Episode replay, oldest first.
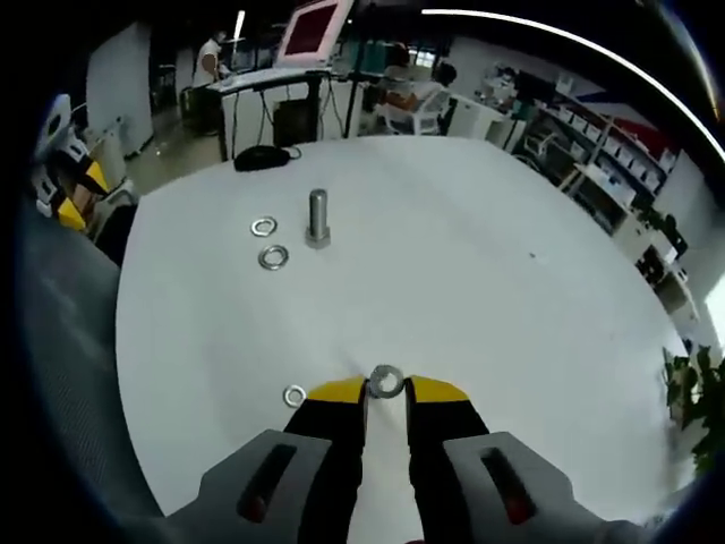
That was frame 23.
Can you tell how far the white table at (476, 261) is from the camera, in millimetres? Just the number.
308
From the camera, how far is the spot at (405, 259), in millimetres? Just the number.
286
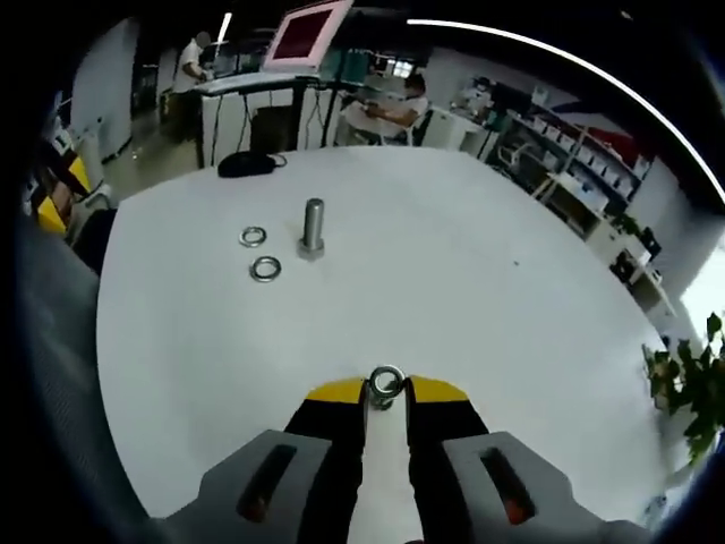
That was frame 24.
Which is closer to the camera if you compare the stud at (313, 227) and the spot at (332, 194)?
stud at (313, 227)
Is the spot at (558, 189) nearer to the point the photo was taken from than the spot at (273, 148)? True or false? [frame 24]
false
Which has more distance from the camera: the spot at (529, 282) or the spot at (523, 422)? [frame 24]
spot at (529, 282)
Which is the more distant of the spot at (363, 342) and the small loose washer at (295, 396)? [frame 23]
spot at (363, 342)
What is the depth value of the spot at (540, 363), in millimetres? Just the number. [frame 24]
238
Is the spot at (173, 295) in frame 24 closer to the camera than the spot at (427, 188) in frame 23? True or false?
true
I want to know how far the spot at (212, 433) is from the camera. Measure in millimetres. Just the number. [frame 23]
123
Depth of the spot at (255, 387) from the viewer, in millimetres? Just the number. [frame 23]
162
